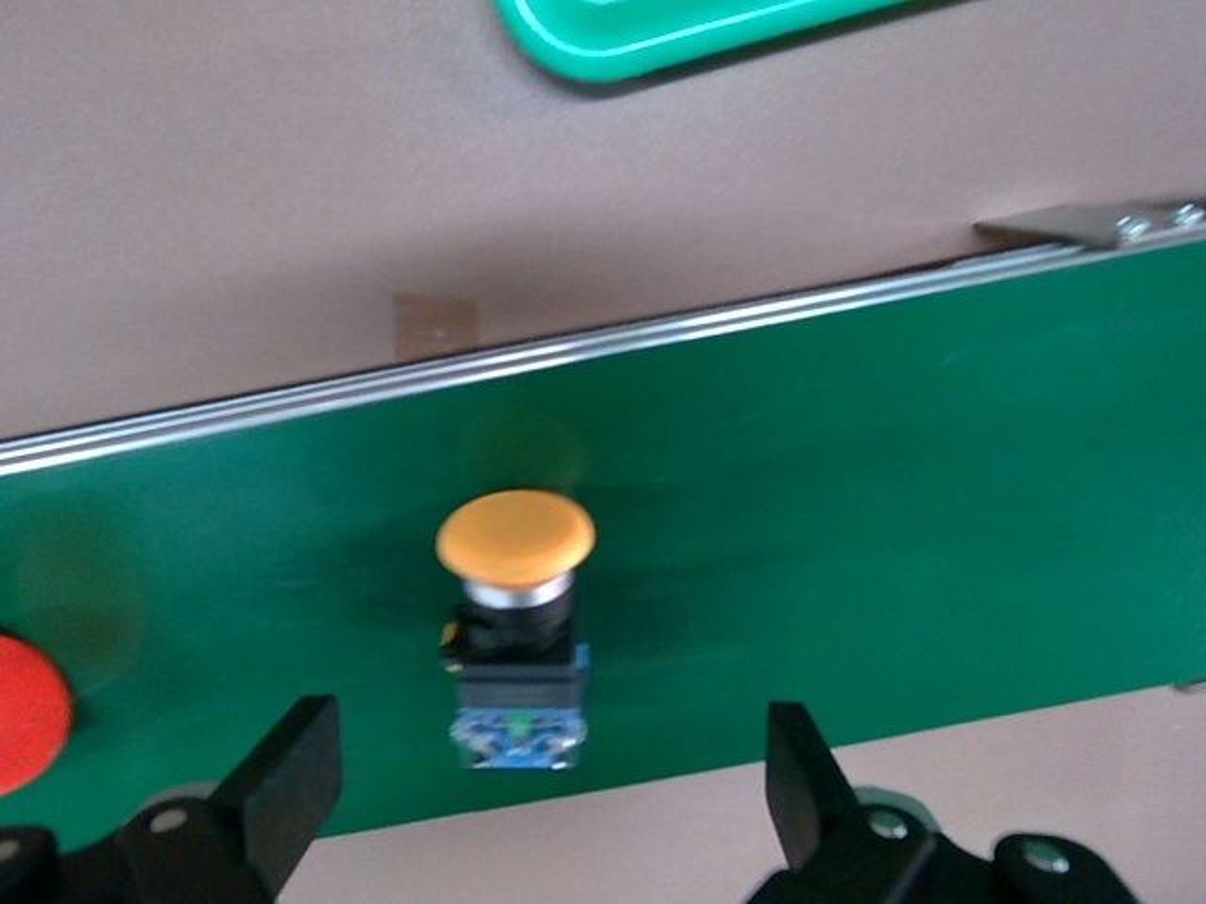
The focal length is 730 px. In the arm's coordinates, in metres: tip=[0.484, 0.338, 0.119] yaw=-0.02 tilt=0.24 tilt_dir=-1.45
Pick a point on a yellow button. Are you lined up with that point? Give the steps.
Yellow button: pixel (517, 537)
Where the gripper would land: (561, 639)
Offset right in the image: about -0.011 m
Offset up in the image: about 0.027 m
Image right, in the arm's axes = (cos(yaw), sin(yaw)) = (cos(-0.02), sin(-0.02)) = (1.000, -0.020)
Image up, in the arm's axes = (-sin(yaw), cos(yaw)) = (0.020, 1.000)
Move = offset right * image right + offset up * image up = -0.011 * (1.000, -0.020) + 0.027 * (0.020, 1.000) = (-0.010, 0.027) m
Target = tip + move = (0.484, 0.338) + (-0.010, 0.027) = (0.474, 0.365) m
Distance to move = sqrt((-0.010)^2 + 0.027^2) = 0.029 m
Lined up (within 0.02 m)? 0.029 >= 0.02, so no
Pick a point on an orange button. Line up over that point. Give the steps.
Orange button: pixel (34, 697)
Where the gripper would land: (561, 639)
Offset right in the image: about -0.156 m
Offset up in the image: about -0.025 m
Image right, in the arm's axes = (cos(yaw), sin(yaw)) = (cos(-0.02), sin(-0.02)) = (1.000, -0.020)
Image up, in the arm's axes = (-sin(yaw), cos(yaw)) = (0.020, 1.000)
Move = offset right * image right + offset up * image up = -0.156 * (1.000, -0.020) + (-0.025) * (0.020, 1.000) = (-0.157, -0.022) m
Target = tip + move = (0.484, 0.338) + (-0.157, -0.022) = (0.327, 0.316) m
Distance to move = sqrt((-0.157)^2 + (-0.022)^2) = 0.159 m
Lined up before moving (within 0.02 m)? 0.159 >= 0.02, so no
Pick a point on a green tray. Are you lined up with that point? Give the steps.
Green tray: pixel (588, 38)
Where the gripper would land: (561, 639)
Offset right in the image: about 0.012 m
Offset up in the image: about 0.152 m
Image right, in the arm's axes = (cos(yaw), sin(yaw)) = (cos(-0.02), sin(-0.02)) = (1.000, -0.020)
Image up, in the arm's axes = (-sin(yaw), cos(yaw)) = (0.020, 1.000)
Move = offset right * image right + offset up * image up = 0.012 * (1.000, -0.020) + 0.152 * (0.020, 1.000) = (0.015, 0.152) m
Target = tip + move = (0.484, 0.338) + (0.015, 0.152) = (0.499, 0.490) m
Distance to move = sqrt(0.015^2 + 0.152^2) = 0.153 m
Lined up (within 0.02 m)? 0.153 >= 0.02, so no
